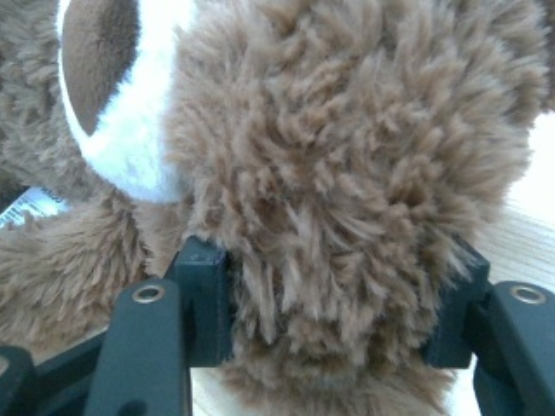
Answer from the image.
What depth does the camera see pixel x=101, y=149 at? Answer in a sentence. Along the camera's viewing axis, pixel x=101, y=149 is 9.0 cm out.
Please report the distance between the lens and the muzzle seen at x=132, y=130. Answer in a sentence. The muzzle seen at x=132, y=130 appears at a camera distance of 8.6 cm.
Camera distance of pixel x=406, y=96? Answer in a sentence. Pixel x=406, y=96 is at a depth of 6.8 cm.
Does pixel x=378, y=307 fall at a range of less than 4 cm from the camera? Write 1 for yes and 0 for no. 0
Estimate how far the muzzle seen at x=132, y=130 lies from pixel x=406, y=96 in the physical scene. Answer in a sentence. Measured in 3D, the distance from pixel x=406, y=96 to the muzzle seen at x=132, y=130 is 5.9 cm.
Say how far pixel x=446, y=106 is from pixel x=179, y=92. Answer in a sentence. The distance separating pixel x=446, y=106 and pixel x=179, y=92 is roughly 5.3 cm.
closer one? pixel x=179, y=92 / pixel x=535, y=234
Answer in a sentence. Weighing pixel x=179, y=92 against pixel x=535, y=234 for camera distance, the nearer is pixel x=179, y=92.
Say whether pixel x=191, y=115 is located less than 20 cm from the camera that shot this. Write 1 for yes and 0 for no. 1
